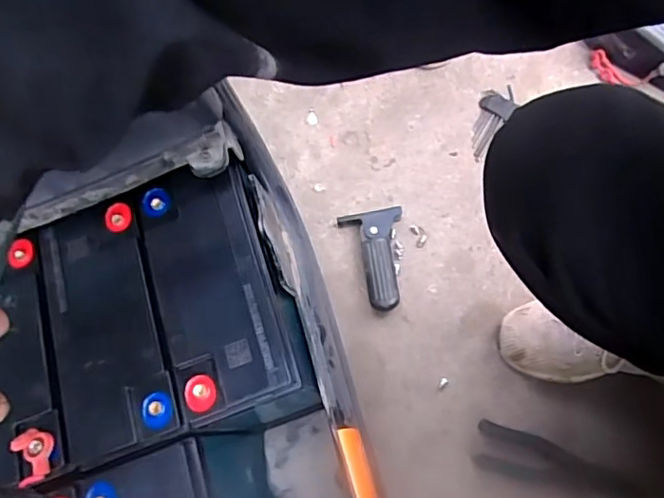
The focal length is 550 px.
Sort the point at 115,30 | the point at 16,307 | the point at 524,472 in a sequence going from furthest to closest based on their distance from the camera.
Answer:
the point at 524,472, the point at 16,307, the point at 115,30

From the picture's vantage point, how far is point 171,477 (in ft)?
1.157

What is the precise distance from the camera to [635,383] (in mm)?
618

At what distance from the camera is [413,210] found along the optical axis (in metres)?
0.746

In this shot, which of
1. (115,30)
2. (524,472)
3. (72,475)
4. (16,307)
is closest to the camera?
(115,30)

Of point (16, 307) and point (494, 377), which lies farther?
point (494, 377)

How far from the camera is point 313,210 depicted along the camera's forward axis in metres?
0.757

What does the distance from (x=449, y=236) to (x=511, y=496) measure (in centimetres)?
32.6

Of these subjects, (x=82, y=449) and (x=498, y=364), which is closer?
(x=82, y=449)

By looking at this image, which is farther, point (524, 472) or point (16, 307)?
point (524, 472)

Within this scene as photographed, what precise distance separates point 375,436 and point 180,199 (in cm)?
37.6

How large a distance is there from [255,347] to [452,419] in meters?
0.375

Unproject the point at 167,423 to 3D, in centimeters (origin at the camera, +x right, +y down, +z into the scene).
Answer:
(-10.4, 11.1, 35.7)

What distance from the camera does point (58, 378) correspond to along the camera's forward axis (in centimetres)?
38.1

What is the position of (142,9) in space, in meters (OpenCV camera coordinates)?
(-0.049, -0.062, 0.146)

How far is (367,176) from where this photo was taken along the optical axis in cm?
77.5

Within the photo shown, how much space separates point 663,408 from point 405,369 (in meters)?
0.300

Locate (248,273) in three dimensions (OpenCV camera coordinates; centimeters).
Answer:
(-5.6, 1.6, 37.4)

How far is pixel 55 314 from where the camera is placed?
39.6 centimetres

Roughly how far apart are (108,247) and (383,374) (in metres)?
0.377

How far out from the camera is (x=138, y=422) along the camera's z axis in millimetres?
358

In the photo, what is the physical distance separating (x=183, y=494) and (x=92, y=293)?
14.6 cm

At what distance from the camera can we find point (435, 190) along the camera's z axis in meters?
0.758
